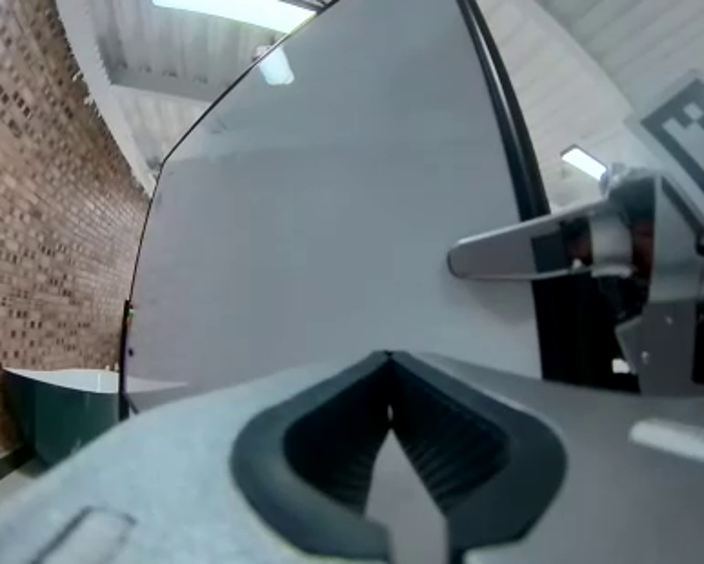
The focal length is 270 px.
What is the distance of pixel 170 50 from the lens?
128.0cm

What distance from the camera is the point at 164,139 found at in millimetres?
2231

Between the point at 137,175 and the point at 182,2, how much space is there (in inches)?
77.91

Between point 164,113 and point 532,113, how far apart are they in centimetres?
325.2

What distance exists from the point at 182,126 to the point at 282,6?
184.2 centimetres

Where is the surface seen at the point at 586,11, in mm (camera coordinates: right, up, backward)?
(1400, 1514, -768)

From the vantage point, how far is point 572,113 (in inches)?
65.44

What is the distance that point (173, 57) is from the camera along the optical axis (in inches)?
53.03

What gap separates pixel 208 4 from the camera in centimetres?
74.0

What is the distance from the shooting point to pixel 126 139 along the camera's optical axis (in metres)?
1.781

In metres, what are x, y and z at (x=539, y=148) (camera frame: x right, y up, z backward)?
(1.950, 1.308, -2.231)

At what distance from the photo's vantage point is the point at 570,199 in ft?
10.906

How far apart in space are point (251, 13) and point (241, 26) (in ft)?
1.881

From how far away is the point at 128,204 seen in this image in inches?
84.16

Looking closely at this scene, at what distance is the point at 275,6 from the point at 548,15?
55.13 inches

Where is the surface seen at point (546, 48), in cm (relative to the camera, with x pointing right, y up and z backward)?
(128.5, 147.0, -111.3)

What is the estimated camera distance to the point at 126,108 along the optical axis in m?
1.722
